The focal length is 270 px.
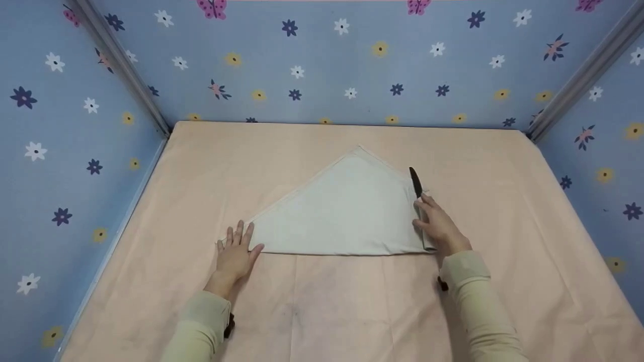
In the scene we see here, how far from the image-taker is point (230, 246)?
0.597 meters

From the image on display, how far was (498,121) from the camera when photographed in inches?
33.44

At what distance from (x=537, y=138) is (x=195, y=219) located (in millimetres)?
1057

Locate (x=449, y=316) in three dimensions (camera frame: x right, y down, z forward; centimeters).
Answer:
(24.5, 26.9, 54.0)

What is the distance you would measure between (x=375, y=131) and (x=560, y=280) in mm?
590

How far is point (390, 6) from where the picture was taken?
603 mm

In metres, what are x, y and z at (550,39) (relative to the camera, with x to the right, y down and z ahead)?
(0.539, -0.353, 0.646)

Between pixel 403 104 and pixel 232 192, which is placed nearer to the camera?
pixel 232 192

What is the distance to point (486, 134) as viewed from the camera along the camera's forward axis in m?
0.842

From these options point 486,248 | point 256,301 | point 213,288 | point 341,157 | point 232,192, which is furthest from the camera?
point 341,157

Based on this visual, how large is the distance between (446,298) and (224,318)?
0.439m

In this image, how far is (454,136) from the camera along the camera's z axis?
841 millimetres

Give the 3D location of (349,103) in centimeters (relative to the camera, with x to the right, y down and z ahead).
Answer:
(6.2, -24.6, 80.0)

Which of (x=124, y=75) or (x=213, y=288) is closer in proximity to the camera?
(x=213, y=288)

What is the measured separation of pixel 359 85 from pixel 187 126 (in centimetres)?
55.4

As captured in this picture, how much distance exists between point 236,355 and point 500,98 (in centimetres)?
94.1

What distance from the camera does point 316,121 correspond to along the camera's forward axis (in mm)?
853

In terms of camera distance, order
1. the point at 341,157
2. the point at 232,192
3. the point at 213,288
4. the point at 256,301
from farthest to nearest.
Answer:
the point at 341,157
the point at 232,192
the point at 256,301
the point at 213,288

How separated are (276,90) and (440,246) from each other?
23.83 inches

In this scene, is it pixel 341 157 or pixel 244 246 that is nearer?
pixel 244 246

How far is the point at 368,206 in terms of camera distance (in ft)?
2.197

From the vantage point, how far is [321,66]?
713 mm

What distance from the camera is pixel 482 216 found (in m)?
0.682
